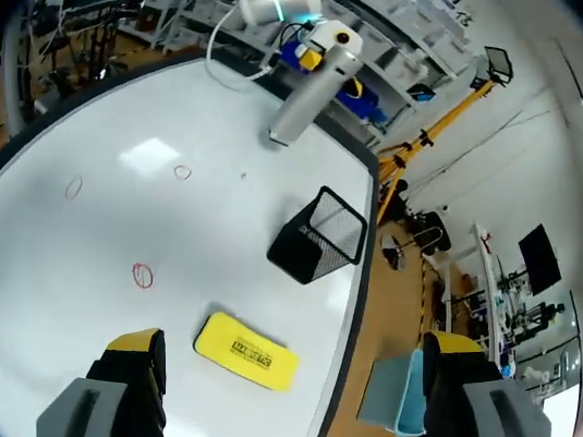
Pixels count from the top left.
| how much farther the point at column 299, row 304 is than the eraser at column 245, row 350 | 0.091 m |
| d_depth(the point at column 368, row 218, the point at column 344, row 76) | 0.218 m |
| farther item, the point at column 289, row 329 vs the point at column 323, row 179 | the point at column 323, row 179 |
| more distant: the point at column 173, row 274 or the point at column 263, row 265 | the point at column 263, row 265 |
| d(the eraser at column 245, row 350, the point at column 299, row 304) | 0.108 m |
